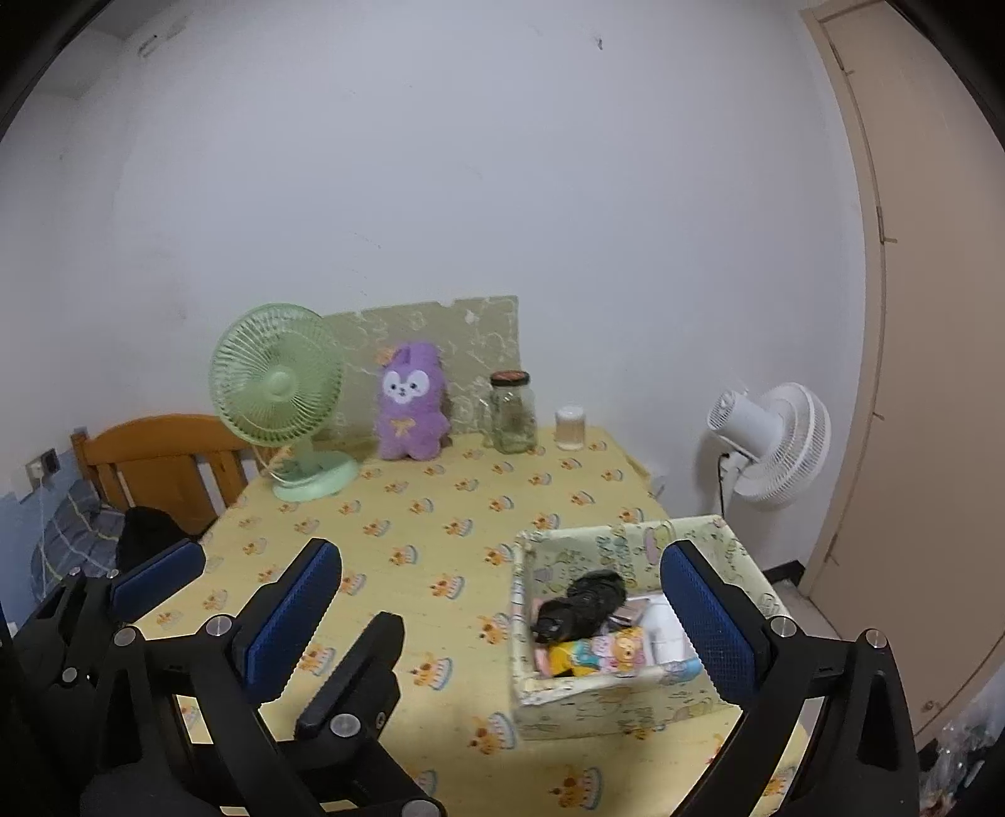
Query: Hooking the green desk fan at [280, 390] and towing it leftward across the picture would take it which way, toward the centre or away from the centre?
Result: Away from the centre.
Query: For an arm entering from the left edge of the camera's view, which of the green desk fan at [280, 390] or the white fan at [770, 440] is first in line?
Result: The green desk fan.
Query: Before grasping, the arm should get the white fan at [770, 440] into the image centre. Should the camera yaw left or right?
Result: Right.
